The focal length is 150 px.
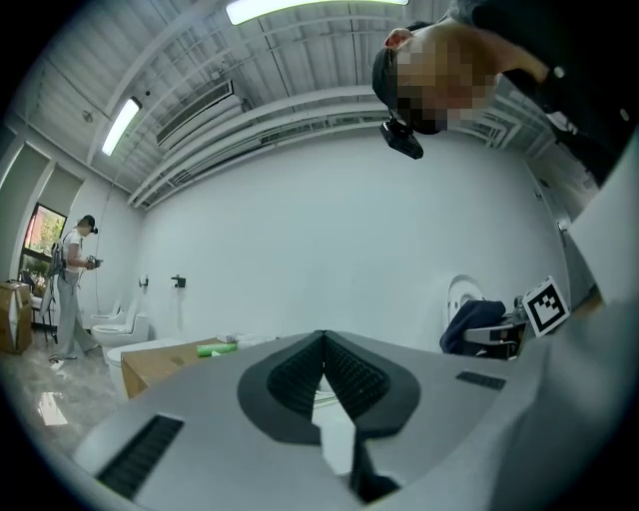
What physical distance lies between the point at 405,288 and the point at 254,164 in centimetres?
190.0

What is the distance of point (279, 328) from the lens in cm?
96.9

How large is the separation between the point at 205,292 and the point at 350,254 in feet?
4.320

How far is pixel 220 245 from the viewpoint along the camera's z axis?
4.129 ft

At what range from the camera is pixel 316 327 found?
0.928m

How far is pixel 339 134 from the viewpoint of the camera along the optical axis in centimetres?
134.7

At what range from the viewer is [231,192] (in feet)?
4.657

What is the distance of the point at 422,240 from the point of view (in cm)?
93.5

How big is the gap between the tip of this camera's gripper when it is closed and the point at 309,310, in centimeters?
91.1

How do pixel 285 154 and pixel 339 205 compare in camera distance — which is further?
pixel 285 154

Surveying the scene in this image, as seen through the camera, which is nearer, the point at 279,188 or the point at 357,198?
the point at 357,198

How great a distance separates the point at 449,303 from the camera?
706mm

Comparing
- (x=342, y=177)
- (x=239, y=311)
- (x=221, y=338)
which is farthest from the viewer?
(x=342, y=177)

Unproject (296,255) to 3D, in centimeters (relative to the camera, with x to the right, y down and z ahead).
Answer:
(-18.1, -1.5, 108.3)

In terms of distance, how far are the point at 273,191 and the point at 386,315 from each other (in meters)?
1.370

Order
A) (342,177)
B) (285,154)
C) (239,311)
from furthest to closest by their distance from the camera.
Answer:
(285,154), (342,177), (239,311)

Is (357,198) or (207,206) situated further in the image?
(207,206)

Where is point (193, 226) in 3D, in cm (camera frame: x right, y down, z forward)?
(-148.3, -36.2, 142.6)

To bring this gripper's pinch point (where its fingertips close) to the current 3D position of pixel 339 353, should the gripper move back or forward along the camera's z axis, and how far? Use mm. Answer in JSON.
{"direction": "back", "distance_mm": 21}

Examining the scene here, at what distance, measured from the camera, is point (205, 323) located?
1.086 meters

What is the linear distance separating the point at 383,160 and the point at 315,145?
72.3 centimetres

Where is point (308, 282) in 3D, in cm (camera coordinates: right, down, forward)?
(-8.8, 17.7, 101.4)

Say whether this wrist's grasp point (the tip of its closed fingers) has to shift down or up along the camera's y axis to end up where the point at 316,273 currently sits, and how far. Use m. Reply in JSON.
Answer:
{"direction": "down", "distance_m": 0.062}

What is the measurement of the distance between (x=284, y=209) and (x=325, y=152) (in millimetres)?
734

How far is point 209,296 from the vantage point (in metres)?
1.142

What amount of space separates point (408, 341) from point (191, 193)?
9.429ft

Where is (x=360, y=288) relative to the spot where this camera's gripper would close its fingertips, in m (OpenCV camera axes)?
(0.248, 0.151, 0.827)
